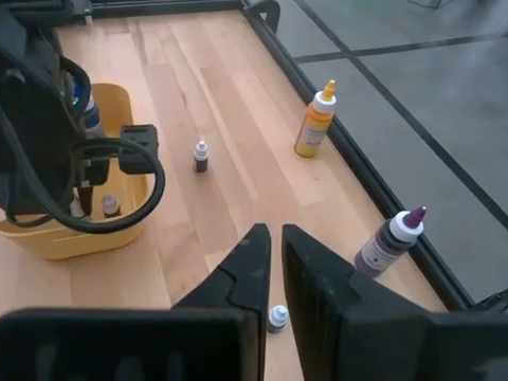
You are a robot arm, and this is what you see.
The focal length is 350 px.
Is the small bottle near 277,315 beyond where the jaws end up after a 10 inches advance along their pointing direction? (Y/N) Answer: N
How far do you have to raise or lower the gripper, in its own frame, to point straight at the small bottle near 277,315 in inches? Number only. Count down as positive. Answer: 6.9
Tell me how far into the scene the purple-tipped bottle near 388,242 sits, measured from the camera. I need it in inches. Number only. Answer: 13.5
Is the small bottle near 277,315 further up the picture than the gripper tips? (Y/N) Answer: N
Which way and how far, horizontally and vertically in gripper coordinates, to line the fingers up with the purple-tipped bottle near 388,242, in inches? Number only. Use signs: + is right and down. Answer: 5.6, 4.5
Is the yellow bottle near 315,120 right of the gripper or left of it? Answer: right
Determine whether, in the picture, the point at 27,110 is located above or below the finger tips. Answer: above
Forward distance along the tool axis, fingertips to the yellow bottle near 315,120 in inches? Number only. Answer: 14.0
